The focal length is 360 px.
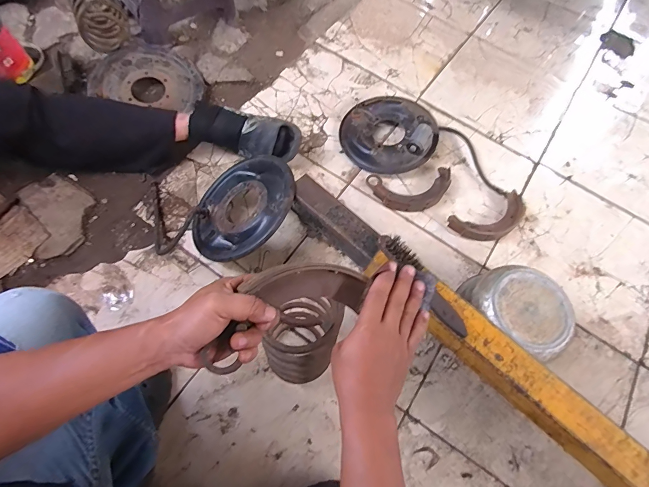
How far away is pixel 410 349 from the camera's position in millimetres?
398

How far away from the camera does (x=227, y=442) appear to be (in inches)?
27.63

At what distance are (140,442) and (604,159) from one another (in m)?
1.38

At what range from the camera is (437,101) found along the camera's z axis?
3.770ft

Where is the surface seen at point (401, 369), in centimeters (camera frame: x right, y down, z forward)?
(7.9, 12.9, 37.5)

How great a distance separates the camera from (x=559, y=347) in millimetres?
727

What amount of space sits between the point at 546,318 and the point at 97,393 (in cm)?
78.2

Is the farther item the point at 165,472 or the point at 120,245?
the point at 120,245

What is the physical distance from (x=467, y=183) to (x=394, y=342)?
30.85 inches

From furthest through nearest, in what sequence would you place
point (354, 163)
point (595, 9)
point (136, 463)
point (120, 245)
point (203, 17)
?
point (595, 9)
point (203, 17)
point (354, 163)
point (120, 245)
point (136, 463)

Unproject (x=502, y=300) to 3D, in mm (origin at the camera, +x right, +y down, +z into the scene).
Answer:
(367, 118, 756)

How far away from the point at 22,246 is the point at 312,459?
0.77m

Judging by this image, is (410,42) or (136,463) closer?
(136,463)

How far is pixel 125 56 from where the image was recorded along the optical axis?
41.51 inches

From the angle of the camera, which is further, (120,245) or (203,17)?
(203,17)

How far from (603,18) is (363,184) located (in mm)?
1311

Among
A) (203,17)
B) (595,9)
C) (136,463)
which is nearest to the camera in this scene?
(136,463)

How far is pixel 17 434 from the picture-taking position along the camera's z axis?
11.66 inches

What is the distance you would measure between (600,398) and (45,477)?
100.5 centimetres

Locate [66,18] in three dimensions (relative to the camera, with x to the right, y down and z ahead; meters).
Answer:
(-0.832, -0.727, 1.160)

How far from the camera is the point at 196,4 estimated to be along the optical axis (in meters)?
1.19

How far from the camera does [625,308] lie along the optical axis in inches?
36.05

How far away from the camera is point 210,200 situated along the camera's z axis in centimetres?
87.7
